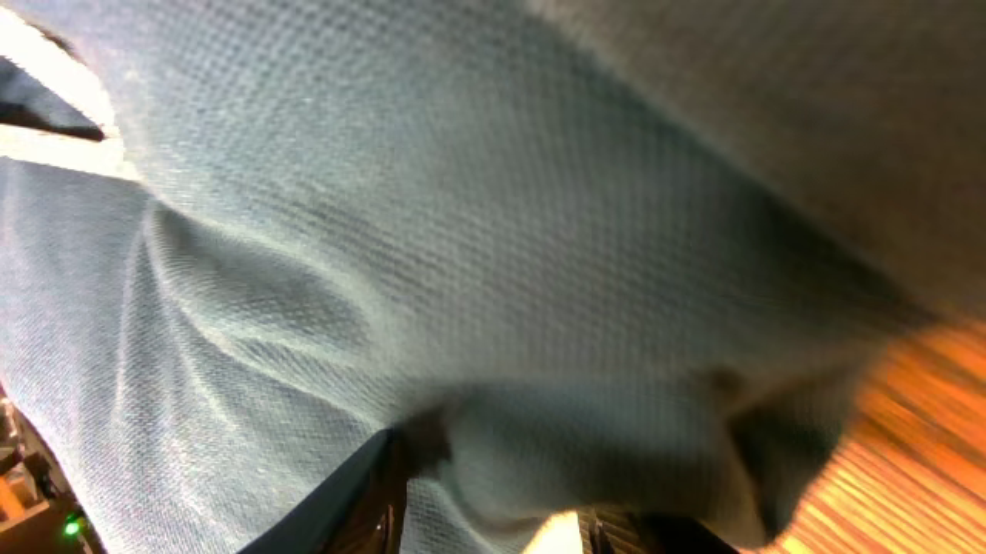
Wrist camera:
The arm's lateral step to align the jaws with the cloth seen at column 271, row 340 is 4.4 centimetres left.
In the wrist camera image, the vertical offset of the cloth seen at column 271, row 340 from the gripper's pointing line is 1.7 centimetres up.
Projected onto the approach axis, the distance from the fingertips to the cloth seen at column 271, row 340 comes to 1.4 centimetres.
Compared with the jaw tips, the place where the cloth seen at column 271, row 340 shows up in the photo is higher.
